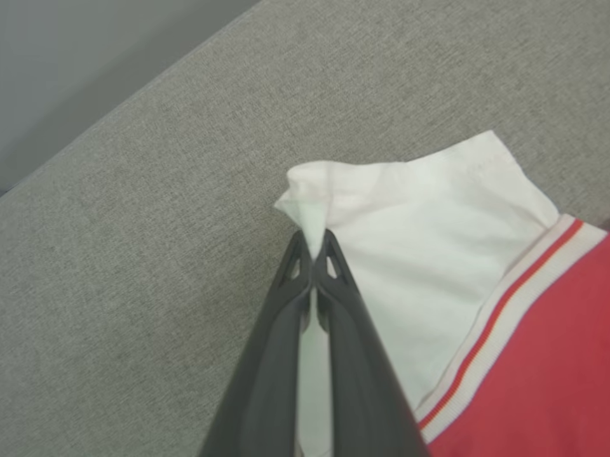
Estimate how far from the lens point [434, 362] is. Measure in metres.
about 0.147m
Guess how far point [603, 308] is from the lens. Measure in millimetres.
about 137mm
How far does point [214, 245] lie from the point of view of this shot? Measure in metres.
about 0.155m
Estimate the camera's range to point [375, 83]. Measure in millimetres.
about 157mm
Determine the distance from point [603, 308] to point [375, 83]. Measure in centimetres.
about 15.0cm
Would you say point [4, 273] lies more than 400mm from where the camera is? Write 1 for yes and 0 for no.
0
